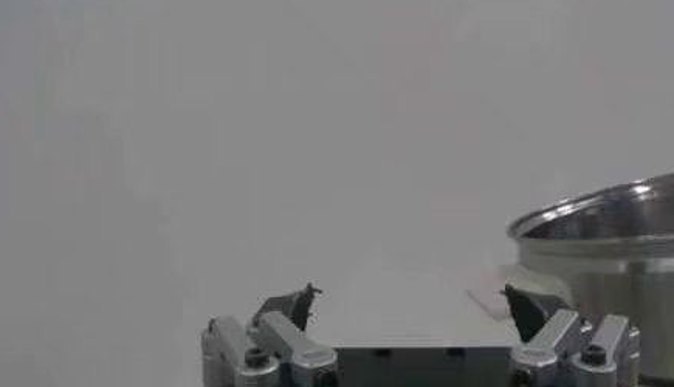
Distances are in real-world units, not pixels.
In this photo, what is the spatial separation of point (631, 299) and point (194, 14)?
455 millimetres

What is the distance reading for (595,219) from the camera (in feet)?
1.382

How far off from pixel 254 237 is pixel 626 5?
19.15 inches

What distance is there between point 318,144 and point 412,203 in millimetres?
121

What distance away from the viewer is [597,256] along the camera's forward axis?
241 mm

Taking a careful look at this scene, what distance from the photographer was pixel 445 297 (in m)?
0.572

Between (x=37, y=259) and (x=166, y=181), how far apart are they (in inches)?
5.75

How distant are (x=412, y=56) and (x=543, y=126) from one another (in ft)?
0.560

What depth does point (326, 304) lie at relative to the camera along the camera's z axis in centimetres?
56.4

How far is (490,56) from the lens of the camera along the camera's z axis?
0.542 meters

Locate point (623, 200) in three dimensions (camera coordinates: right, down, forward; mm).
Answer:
(251, 6, 427)

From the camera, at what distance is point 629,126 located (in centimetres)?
57.5

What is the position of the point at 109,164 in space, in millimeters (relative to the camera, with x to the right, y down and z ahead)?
(-224, -28, 525)

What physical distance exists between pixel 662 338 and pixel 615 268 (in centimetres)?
3.6

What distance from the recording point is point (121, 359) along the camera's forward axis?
0.550 metres

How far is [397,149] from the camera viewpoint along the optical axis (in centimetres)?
54.9

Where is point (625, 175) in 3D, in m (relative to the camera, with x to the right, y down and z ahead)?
(0.347, -0.021, 0.586)

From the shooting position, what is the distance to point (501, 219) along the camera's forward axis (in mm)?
572
